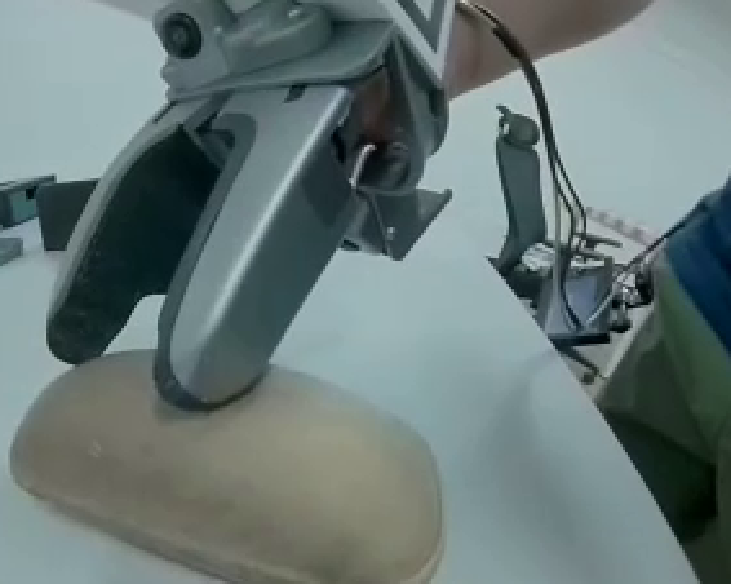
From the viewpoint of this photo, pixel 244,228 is 3.8 inches away.
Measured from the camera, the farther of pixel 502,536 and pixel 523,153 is pixel 523,153.
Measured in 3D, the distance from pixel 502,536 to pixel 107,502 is 5.8 inches.
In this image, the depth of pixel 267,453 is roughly 3.7 inches.
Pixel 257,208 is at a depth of 3.9 inches.
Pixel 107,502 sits 3.7 inches from the camera.
